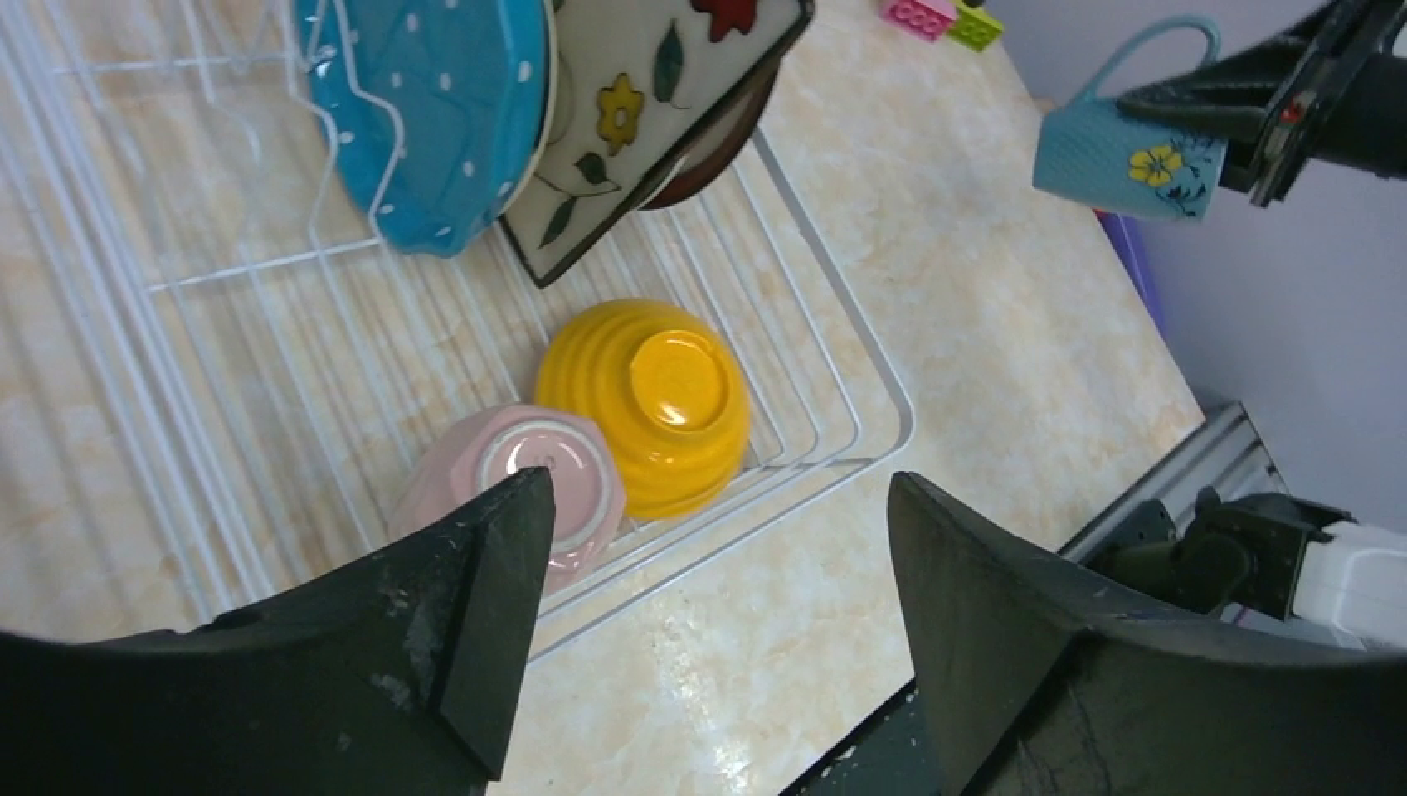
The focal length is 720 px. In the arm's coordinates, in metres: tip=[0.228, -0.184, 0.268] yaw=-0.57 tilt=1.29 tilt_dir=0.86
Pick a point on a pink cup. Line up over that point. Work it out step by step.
Pink cup: pixel (576, 483)
Spot straight below the gripper: (493, 607)
Error right in the image ≈ 0.001 m
Error up in the image ≈ 0.030 m
Image right, in the arm's axes = (cos(yaw), sin(yaw)) = (cos(-0.57), sin(-0.57)) = (0.842, -0.540)
Image up, in the arm's axes = (-sin(yaw), cos(yaw)) = (0.540, 0.842)
Move = error right × image right + error up × image up = 0.001 × (0.842, -0.540) + 0.030 × (0.540, 0.842) = (0.017, 0.025) m
Target = tip + move = (0.228, -0.184) + (0.017, 0.025) = (0.245, -0.159) m
Length of the move = √(0.017² + 0.025²) = 0.030 m
Lined up before the move (within 0.02 m)? 0.030 ≥ 0.02, so no
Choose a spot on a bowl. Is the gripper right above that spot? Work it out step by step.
Bowl: pixel (661, 398)
Spot straight below the gripper: (493, 607)
Error right in the image ≈ 0.056 m
Error up in the image ≈ 0.096 m
Image right, in the arm's axes = (cos(yaw), sin(yaw)) = (cos(-0.57), sin(-0.57)) = (0.842, -0.540)
Image up, in the arm's axes = (-sin(yaw), cos(yaw)) = (0.540, 0.842)
Move = error right × image right + error up × image up = 0.056 × (0.842, -0.540) + 0.096 × (0.540, 0.842) = (0.099, 0.051) m
Target = tip + move = (0.228, -0.184) + (0.099, 0.051) = (0.327, -0.133) m
Length of the move = √(0.099² + 0.051²) = 0.111 m
Lined up (within 0.02 m)? 0.111 ≥ 0.02, so no
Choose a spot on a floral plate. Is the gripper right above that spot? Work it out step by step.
Floral plate: pixel (656, 116)
Spot straight below the gripper: (493, 607)
Error right in the image ≈ 0.018 m
Error up in the image ≈ 0.192 m
Image right, in the arm's axes = (cos(yaw), sin(yaw)) = (cos(-0.57), sin(-0.57)) = (0.842, -0.540)
Image up, in the arm's axes = (-sin(yaw), cos(yaw)) = (0.540, 0.842)
Move = error right × image right + error up × image up = 0.018 × (0.842, -0.540) + 0.192 × (0.540, 0.842) = (0.119, 0.152) m
Target = tip + move = (0.228, -0.184) + (0.119, 0.152) = (0.347, -0.032) m
Length of the move = √(0.119² + 0.152²) = 0.193 m
Lined up (within 0.02 m)? 0.193 ≥ 0.02, so no
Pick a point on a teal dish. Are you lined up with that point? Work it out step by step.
Teal dish: pixel (435, 100)
Spot straight below the gripper: (493, 607)
Error right in the image ≈ -0.070 m
Error up in the image ≈ 0.198 m
Image right, in the arm's axes = (cos(yaw), sin(yaw)) = (cos(-0.57), sin(-0.57)) = (0.842, -0.540)
Image up, in the arm's axes = (-sin(yaw), cos(yaw)) = (0.540, 0.842)
Move = error right × image right + error up × image up = -0.070 × (0.842, -0.540) + 0.198 × (0.540, 0.842) = (0.048, 0.205) m
Target = tip + move = (0.228, -0.184) + (0.048, 0.205) = (0.276, 0.021) m
Length of the move = √(0.048² + 0.205²) = 0.211 m
Lined up (within 0.02 m)? 0.211 ≥ 0.02, so no
